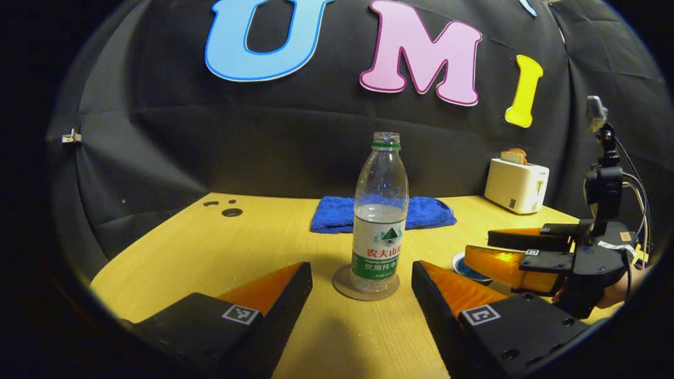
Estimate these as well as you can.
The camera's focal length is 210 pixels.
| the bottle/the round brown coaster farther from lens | The round brown coaster |
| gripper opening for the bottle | 5.9 cm |
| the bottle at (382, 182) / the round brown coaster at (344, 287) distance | 18.7 cm |
